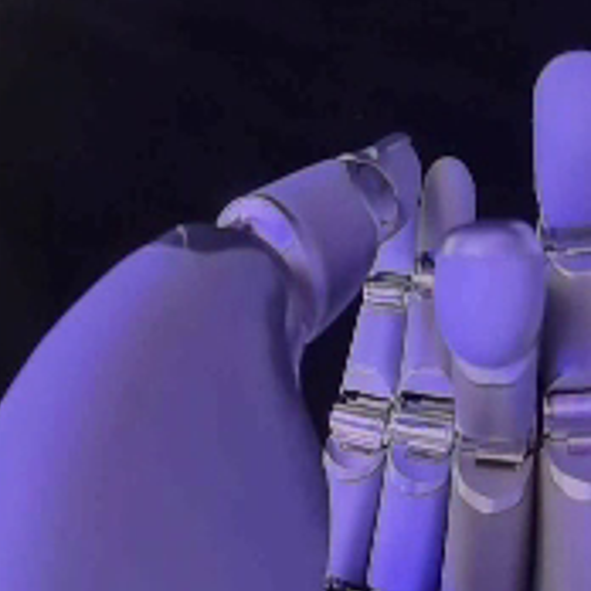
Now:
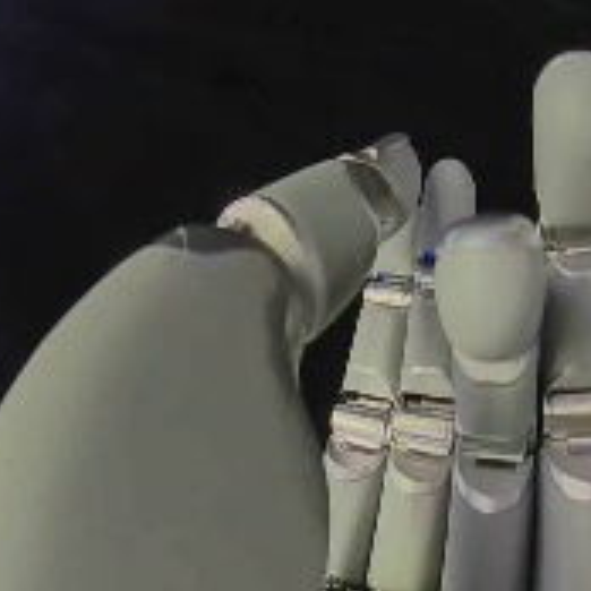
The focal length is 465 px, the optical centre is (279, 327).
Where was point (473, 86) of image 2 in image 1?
[481, 36]
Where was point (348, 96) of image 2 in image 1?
[355, 50]
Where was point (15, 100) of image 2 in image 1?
[20, 72]
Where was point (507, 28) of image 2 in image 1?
out of view
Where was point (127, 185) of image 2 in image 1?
[135, 148]
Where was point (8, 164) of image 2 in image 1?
[15, 136]
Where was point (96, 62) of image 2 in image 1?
[100, 30]
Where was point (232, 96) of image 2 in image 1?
[238, 55]
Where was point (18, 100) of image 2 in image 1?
[23, 72]
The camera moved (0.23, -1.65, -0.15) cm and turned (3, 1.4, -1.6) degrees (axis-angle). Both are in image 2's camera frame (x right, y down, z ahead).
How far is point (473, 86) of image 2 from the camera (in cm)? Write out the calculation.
Same point in image 1: (481, 36)
Lens distortion: too large to triangulate
Depth ≈ 63.2 cm
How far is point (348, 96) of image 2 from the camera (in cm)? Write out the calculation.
Same point in image 1: (355, 50)
Lens distortion: too large to triangulate
Depth ≈ 66.5 cm
